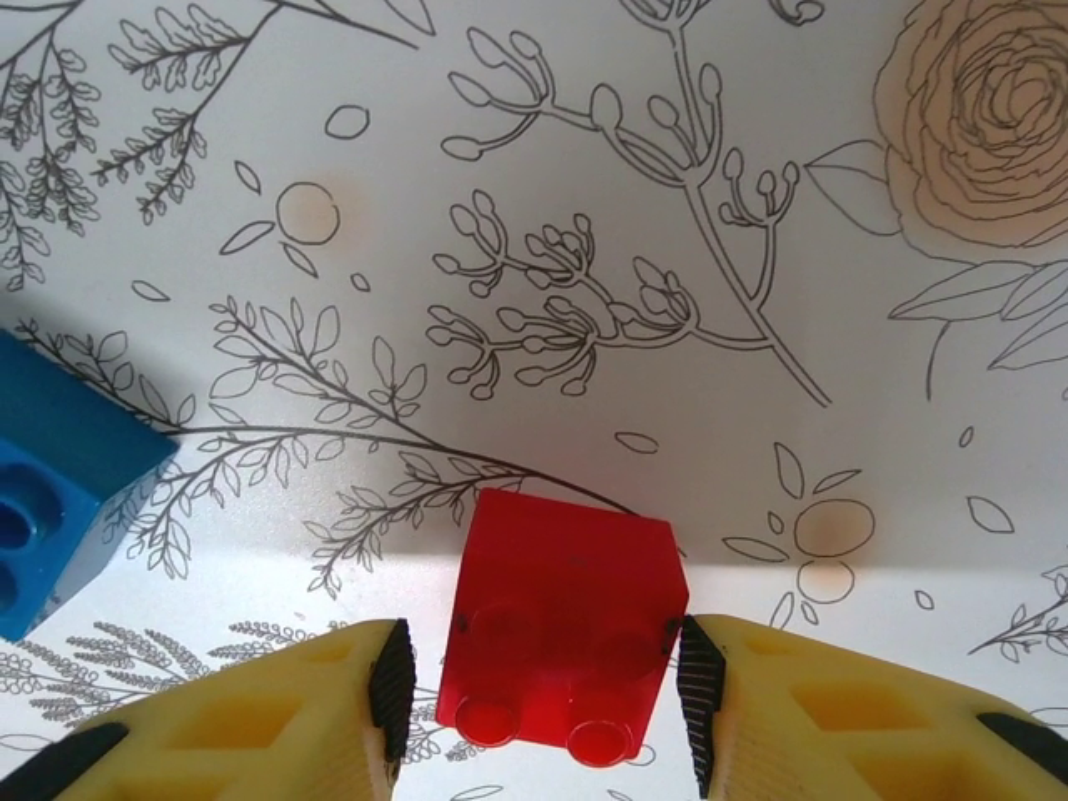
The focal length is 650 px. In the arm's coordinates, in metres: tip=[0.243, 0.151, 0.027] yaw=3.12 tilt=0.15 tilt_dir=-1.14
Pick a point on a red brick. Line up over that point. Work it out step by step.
Red brick: pixel (568, 584)
Going straight down, the gripper lands at: (547, 648)
Error right in the picture ≈ 0.003 m
Error up in the picture ≈ 0.011 m
Picture right, in the arm's axes = (cos(yaw), sin(yaw)) = (cos(3.12), sin(3.12)) = (-1.000, 0.022)
Picture up, in the arm's axes = (-sin(yaw), cos(yaw)) = (-0.022, -1.000)
Move = error right × picture right + error up × picture up = 0.003 × (-1.000, 0.022) + 0.011 × (-0.022, -1.000) = (-0.003, -0.011) m
Goal = tip + move = (0.243, 0.151) + (-0.003, -0.011) = (0.240, 0.140) m
Length of the move = √((-0.003)² + (-0.011)²) = 0.011 m
Lined up before moving (within 0.02 m)? 0.011 < 0.02, so yes
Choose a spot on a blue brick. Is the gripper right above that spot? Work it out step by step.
Blue brick: pixel (50, 503)
Going straight down, the gripper lands at: (547, 648)
Error right in the picture ≈ -0.067 m
Error up in the picture ≈ 0.024 m
Picture right, in the arm's axes = (cos(yaw), sin(yaw)) = (cos(3.12), sin(3.12)) = (-1.000, 0.022)
Picture up, in the arm's axes = (-sin(yaw), cos(yaw)) = (-0.022, -1.000)
Move = error right × picture right + error up × picture up = -0.067 × (-1.000, 0.022) + 0.024 × (-0.022, -1.000) = (0.066, -0.025) m
Goal = tip + move = (0.243, 0.151) + (0.066, -0.025) = (0.309, 0.126) m
Length of the move = √(0.066² + (-0.025)²) = 0.071 m
Lined up (within 0.02 m)? 0.071 ≥ 0.02, so no
